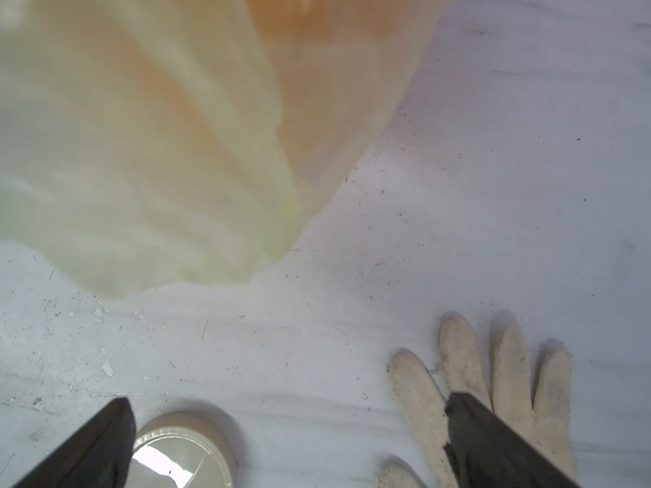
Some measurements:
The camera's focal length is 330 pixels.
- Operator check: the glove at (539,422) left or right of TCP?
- I'm going with right.
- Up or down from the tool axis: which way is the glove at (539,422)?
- In the gripper frame, pointing straight at the glove at (539,422) requires the gripper to move down.
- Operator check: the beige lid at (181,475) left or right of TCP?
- I'm going with left.
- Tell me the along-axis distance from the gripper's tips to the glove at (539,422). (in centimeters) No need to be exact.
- The glove at (539,422): 9 cm.
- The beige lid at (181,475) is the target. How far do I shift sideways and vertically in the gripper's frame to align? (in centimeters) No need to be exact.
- Move 7 cm to the left and 14 cm down.
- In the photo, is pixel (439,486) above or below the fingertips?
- Pixel (439,486) appears below the fingertips in the photo.
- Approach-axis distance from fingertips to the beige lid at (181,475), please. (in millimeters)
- I'd say 63 mm.
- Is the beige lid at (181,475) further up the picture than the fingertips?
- No.
